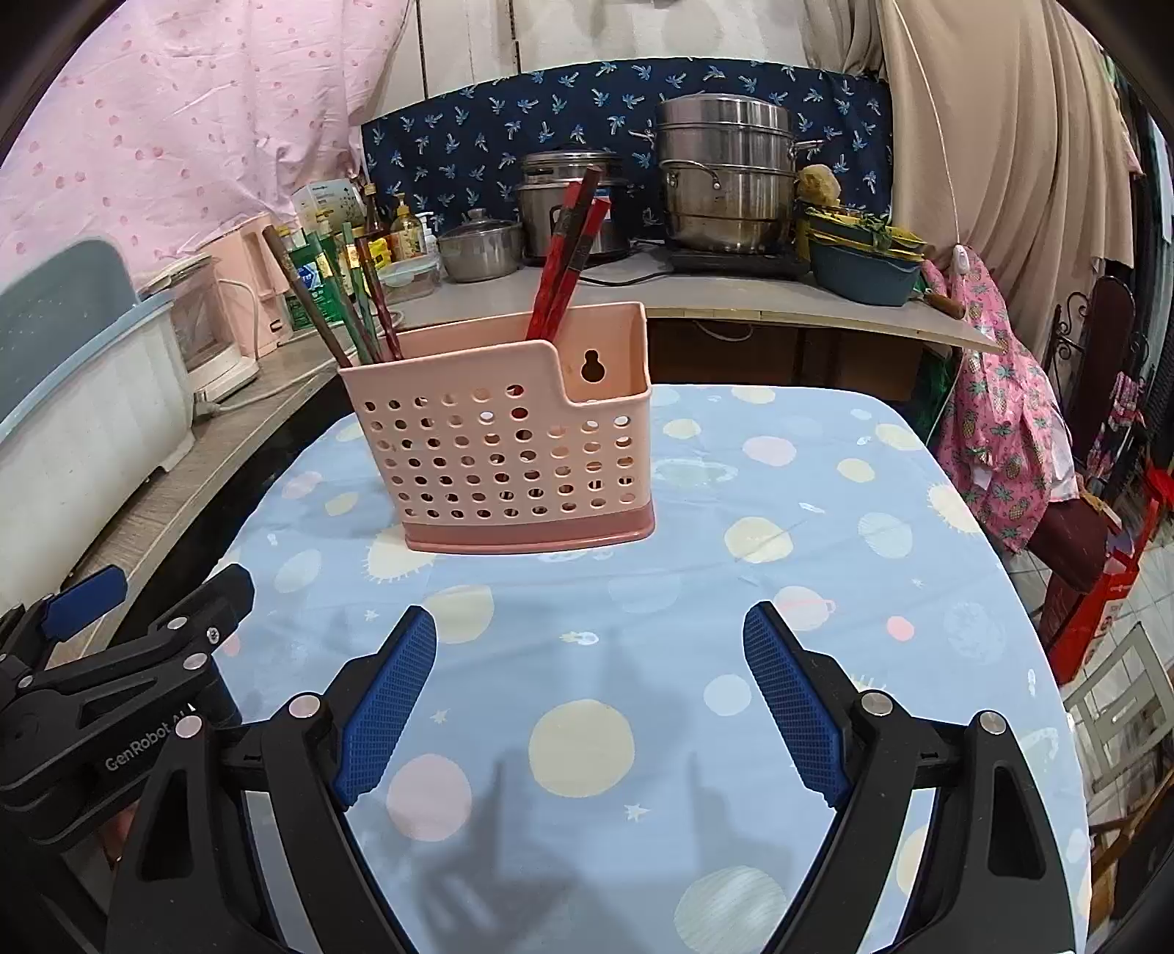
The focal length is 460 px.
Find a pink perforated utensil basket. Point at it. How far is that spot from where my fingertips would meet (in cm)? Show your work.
Where the fingertips would meet: pixel (593, 618), depth: about 12.9 cm
Pink perforated utensil basket: pixel (503, 442), depth: about 26.0 cm
Ahead = object depth - fingertip depth = 26.0 - 12.9 = 13.1 cm
Right of the fingertips: about -5.1 cm
Down from the fingertips: about -6.6 cm
Straight-line distance = sqrt(ahead^2 + right^2 + down^2) = sqrt(13.1^2 + (-5.1)^2 + (-6.6)^2) = 15.5 cm
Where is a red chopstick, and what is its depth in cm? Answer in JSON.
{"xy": [601, 207], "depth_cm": 18.3}
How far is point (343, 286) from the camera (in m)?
0.245
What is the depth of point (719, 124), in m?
0.575
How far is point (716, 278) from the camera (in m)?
0.750
